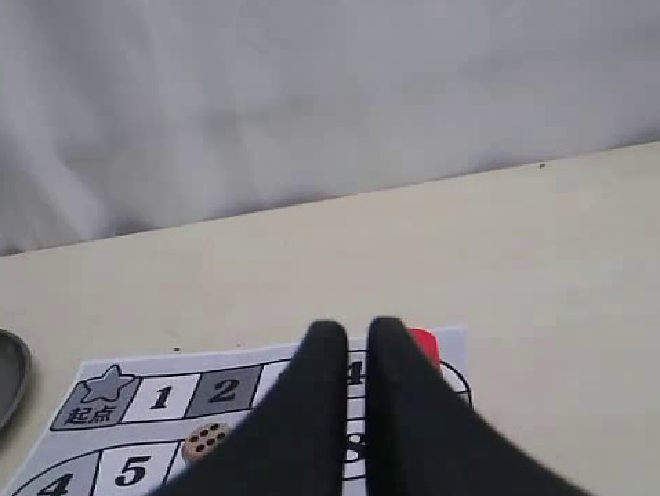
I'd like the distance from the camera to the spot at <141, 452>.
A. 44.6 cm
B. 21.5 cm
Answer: A. 44.6 cm
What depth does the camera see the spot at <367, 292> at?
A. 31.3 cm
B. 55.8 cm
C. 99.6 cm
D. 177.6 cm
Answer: B. 55.8 cm
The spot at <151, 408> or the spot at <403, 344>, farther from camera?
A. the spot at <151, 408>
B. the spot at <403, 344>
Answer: A. the spot at <151, 408>
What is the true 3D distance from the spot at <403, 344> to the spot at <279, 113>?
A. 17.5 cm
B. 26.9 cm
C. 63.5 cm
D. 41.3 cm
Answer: C. 63.5 cm
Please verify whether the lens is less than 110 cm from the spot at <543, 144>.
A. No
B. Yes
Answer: B. Yes
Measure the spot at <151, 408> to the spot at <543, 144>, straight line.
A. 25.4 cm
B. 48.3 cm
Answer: B. 48.3 cm
